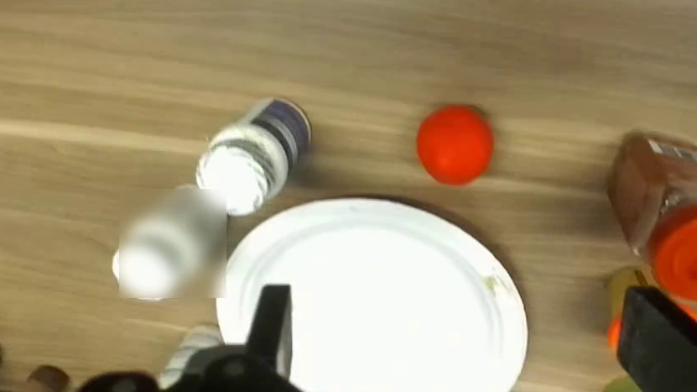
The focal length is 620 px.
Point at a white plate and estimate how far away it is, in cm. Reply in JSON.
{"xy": [408, 316], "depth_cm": 44.2}
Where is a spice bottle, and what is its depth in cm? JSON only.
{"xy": [680, 206], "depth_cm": 27.4}
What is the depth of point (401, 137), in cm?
38.2
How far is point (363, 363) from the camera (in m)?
0.472
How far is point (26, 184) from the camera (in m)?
0.457
